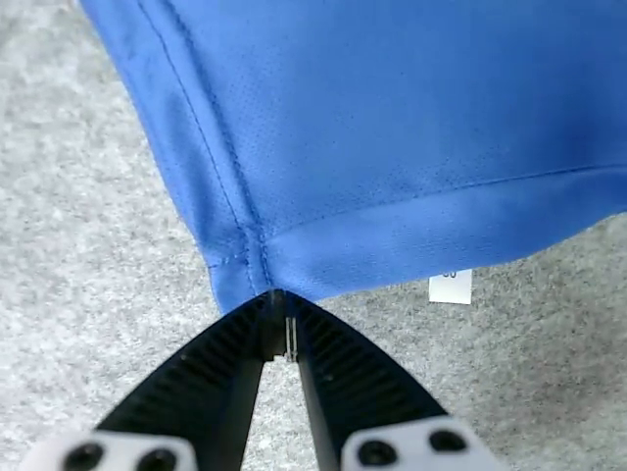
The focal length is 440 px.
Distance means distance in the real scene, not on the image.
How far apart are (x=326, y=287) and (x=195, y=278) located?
0.156 ft

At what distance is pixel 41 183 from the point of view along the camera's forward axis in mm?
139

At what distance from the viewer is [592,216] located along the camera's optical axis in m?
0.142

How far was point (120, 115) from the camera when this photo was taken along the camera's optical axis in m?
0.129

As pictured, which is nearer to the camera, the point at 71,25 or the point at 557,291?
the point at 71,25

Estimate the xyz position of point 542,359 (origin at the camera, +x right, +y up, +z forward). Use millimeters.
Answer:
(96, -51, 179)

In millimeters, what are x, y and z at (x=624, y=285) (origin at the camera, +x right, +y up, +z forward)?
(117, -19, 161)

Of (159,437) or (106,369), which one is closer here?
(159,437)

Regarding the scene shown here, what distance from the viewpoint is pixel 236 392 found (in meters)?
0.093

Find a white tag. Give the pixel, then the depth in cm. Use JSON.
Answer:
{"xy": [451, 286], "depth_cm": 16.1}

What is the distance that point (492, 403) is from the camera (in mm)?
192

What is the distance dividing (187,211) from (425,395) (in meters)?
0.087

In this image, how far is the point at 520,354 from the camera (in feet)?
0.584

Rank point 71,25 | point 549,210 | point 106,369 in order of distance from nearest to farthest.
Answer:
point 71,25, point 549,210, point 106,369

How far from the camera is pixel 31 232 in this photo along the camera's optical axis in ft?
0.484

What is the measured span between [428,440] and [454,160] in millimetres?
85

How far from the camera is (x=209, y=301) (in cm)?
16.3

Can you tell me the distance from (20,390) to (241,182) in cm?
13.8
